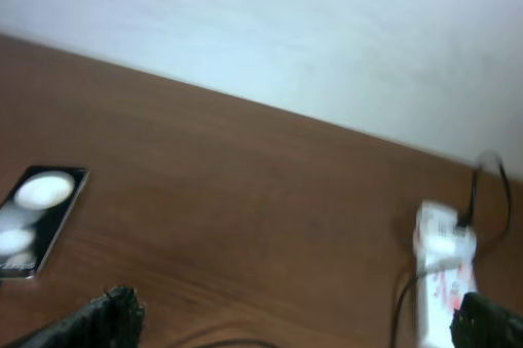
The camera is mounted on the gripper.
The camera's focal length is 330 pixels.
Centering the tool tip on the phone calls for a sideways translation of 12.0in left.
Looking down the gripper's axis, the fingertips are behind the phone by 8.8in.
